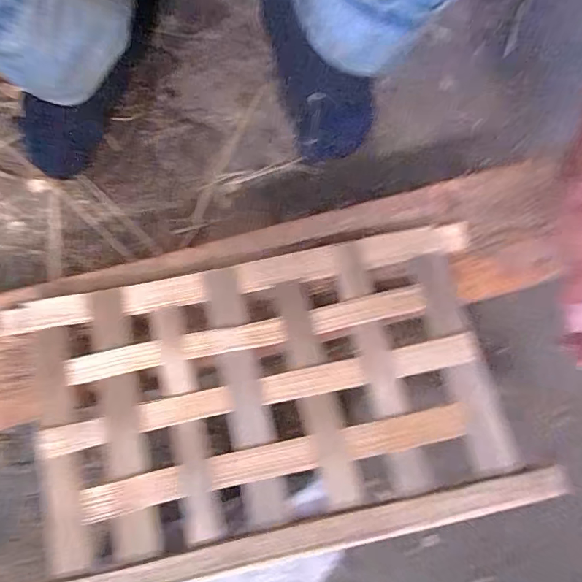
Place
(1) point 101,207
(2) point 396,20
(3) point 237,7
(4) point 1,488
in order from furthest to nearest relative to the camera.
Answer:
(3) point 237,7
(1) point 101,207
(4) point 1,488
(2) point 396,20

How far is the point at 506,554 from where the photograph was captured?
1.278 feet

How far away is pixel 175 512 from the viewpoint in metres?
0.299

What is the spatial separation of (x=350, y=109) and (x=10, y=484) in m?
0.484

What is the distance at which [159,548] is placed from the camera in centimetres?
29.0

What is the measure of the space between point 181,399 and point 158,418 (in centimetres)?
2.3

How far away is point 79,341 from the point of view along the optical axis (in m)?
0.329

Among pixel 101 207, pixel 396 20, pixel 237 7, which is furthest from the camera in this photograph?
pixel 237 7

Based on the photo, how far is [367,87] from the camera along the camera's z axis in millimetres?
461

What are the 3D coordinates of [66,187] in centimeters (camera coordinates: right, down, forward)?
(-22.6, -10.3, 40.7)

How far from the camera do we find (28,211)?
399 mm

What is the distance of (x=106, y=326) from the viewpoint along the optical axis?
33.1 centimetres

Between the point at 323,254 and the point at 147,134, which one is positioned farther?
the point at 147,134

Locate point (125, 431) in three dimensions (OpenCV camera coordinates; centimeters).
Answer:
(-12.9, 11.0, 30.9)

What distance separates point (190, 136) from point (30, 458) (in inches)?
13.91

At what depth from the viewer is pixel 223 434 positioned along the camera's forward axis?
322mm

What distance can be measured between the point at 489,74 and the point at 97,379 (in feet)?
1.662

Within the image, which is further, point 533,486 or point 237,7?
point 237,7

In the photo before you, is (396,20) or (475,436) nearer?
(396,20)

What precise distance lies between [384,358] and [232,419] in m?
0.135

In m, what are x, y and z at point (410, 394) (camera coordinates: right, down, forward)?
(0.093, 0.085, 0.355)

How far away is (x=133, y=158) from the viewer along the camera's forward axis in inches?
16.77

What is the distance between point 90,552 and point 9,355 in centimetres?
16.9
